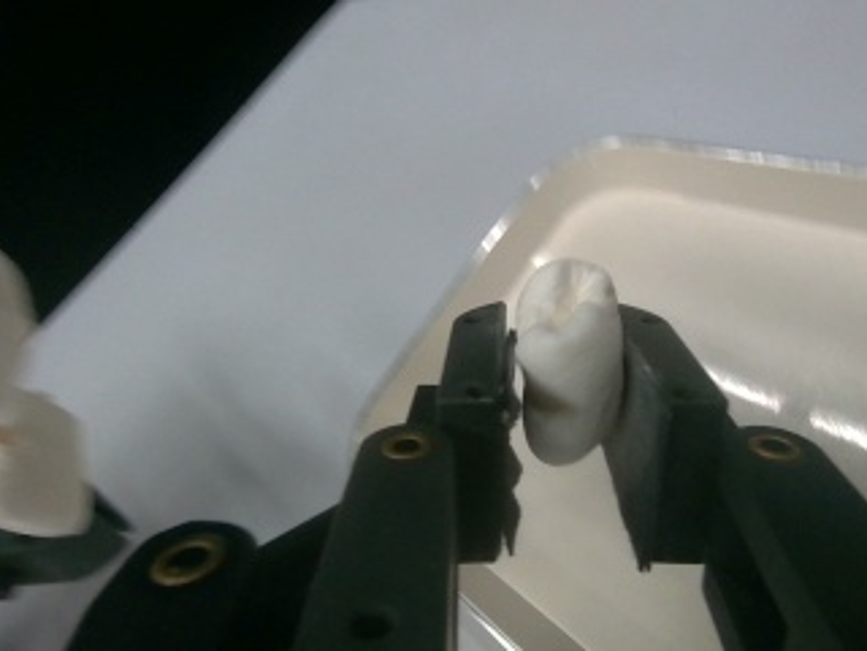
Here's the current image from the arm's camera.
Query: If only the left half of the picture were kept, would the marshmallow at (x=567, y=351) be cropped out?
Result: yes
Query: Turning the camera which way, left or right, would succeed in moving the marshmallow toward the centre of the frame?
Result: right
